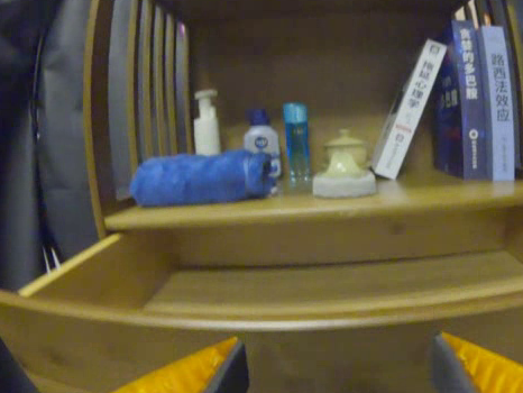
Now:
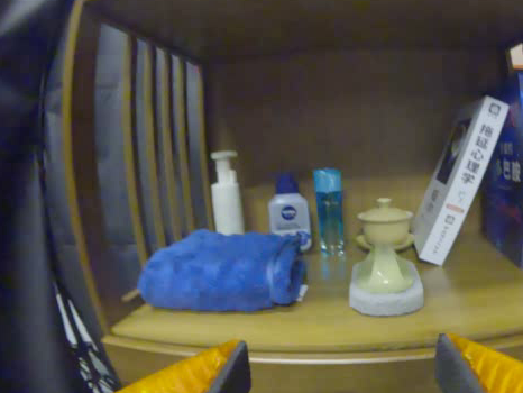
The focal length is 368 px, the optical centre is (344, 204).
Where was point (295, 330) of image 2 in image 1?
[266, 211]
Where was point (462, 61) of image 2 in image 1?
[415, 22]
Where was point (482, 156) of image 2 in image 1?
[425, 86]
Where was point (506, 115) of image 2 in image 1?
[444, 53]
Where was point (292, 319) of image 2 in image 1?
[264, 204]
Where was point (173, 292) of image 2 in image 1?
[162, 186]
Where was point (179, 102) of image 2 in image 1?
[169, 53]
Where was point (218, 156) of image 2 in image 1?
[200, 95]
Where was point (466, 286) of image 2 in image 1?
[415, 186]
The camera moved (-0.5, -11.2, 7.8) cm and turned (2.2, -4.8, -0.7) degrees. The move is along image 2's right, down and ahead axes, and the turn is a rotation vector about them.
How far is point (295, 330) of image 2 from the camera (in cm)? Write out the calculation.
Same point in image 1: (266, 211)
Lens distortion: too large to triangulate
Depth by eye: about 31.3 cm
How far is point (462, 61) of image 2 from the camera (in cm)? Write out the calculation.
Same point in image 1: (415, 22)
Lens distortion: too large to triangulate
Depth by eye: about 58.2 cm
